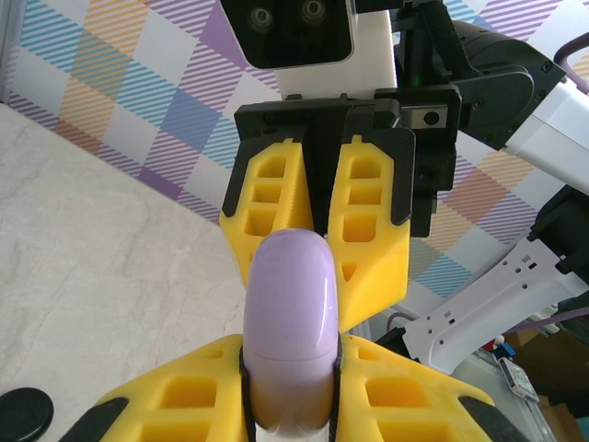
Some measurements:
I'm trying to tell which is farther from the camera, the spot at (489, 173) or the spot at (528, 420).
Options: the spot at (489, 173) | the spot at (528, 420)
the spot at (528, 420)
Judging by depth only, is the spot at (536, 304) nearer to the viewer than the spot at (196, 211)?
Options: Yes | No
Yes
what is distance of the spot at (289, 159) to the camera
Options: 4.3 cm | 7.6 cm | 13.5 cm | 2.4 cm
13.5 cm
